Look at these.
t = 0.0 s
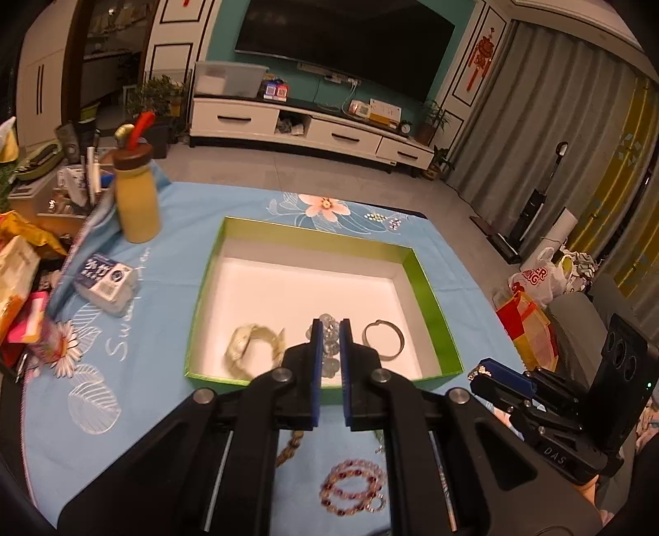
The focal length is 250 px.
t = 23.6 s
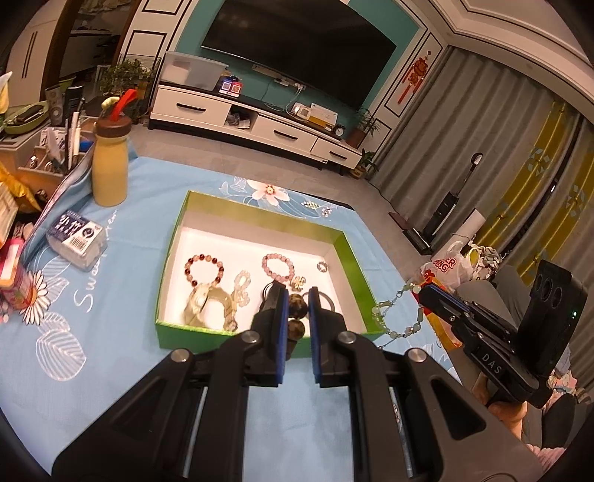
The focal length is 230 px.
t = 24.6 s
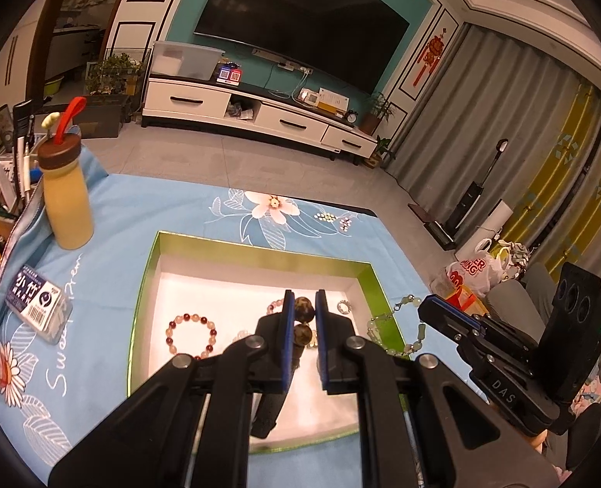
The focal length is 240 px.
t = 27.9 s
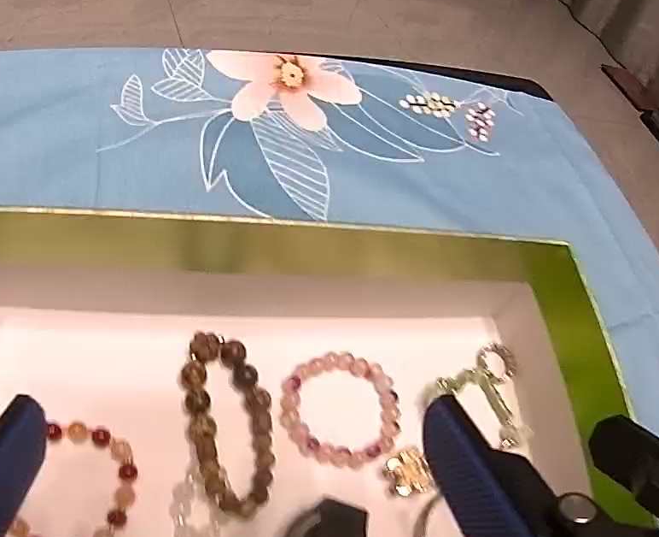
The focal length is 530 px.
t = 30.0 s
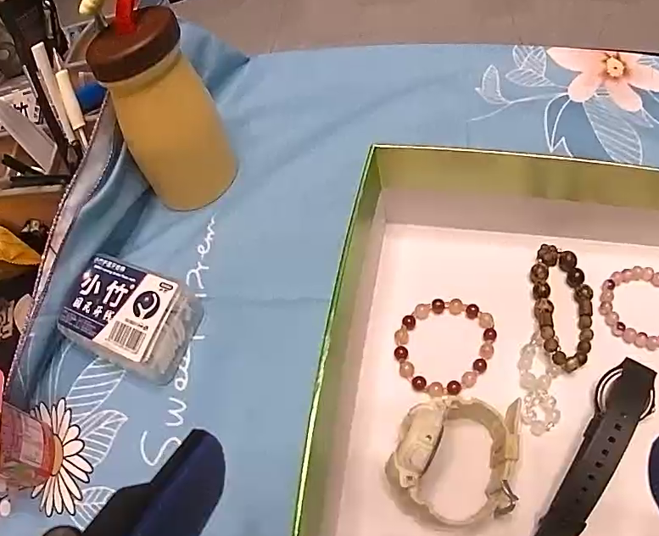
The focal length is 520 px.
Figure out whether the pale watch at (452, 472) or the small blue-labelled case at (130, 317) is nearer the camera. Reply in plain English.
The small blue-labelled case at (130, 317) and the pale watch at (452, 472) differ in depth, and the closer of them is the pale watch.
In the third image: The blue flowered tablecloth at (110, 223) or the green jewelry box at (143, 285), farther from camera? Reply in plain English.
Between the blue flowered tablecloth at (110, 223) and the green jewelry box at (143, 285), the one lying at greater depth is the blue flowered tablecloth.
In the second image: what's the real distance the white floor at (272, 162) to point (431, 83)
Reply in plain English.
A straight line from the white floor at (272, 162) to point (431, 83) would be 2279 mm long.
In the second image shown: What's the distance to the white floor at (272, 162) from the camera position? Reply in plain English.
The white floor at (272, 162) lies at roughly 1891 mm from the camera.
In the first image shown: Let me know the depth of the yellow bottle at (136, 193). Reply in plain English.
The yellow bottle at (136, 193) lies at roughly 266 mm from the camera.
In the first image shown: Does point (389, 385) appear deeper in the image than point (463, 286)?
no
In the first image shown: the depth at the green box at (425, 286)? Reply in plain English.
The green box at (425, 286) sits 332 mm from the camera.
